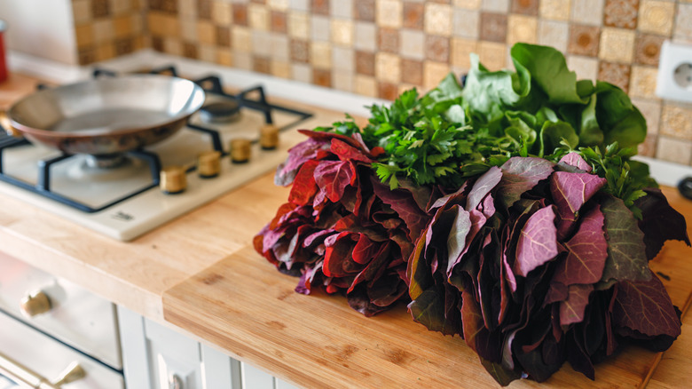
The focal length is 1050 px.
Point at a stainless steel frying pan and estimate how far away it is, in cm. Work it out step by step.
Position in the image: (106, 114)
Edges: (12, 124), (202, 101)
Size in pixels = √((202 − 12)² + (124 − 101)²) = 191 px
True size ≈ 27.2 cm
Depth = focal length × true size / size in pixels = 1050 × 27.2 / 191 = 149.5 cm
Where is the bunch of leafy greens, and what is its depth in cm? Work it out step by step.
Position in the image: (507, 123)
Edges: (318, 129), (643, 121)
Size in pixels = √((643 − 318)² + (129 − 121)²) = 325 px
True size ≈ 36.2 cm
Depth = focal length × true size / size in pixels = 1050 × 36.2 / 325 = 117.0 cm
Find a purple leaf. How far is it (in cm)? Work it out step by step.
Position in the image: (585, 252)
Edges: (570, 284), (599, 207)
Size in pixels = √((599 − 570)² + (284 − 207)²) = 82 px
True size ≈ 7.7 cm
Depth = focal length × true size / size in pixels = 1050 × 7.7 / 82 = 98.6 cm
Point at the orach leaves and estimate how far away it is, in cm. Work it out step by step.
Position in the image: (488, 218)
Edges: (275, 178), (687, 242)
Size in pixels = √((687 − 275)² + (242 − 178)²) = 417 px
True size ≈ 42.4 cm
Depth = focal length × true size / size in pixels = 1050 × 42.4 / 417 = 106.8 cm
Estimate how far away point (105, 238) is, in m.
1.268
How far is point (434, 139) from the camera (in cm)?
108.5
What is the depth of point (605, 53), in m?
1.372
